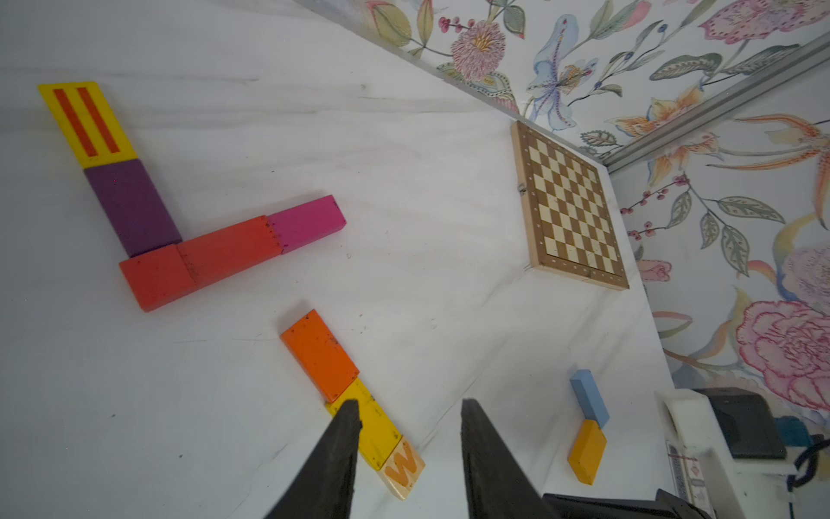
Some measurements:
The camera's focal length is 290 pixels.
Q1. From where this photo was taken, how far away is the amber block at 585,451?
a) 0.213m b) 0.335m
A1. b

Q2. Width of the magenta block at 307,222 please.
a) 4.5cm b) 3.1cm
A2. b

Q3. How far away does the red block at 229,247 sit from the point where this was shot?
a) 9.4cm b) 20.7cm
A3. b

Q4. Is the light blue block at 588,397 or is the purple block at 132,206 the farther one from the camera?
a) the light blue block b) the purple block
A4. a

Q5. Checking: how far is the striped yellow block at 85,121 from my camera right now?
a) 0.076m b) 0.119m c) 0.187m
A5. c

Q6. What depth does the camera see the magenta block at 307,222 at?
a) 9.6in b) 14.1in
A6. a

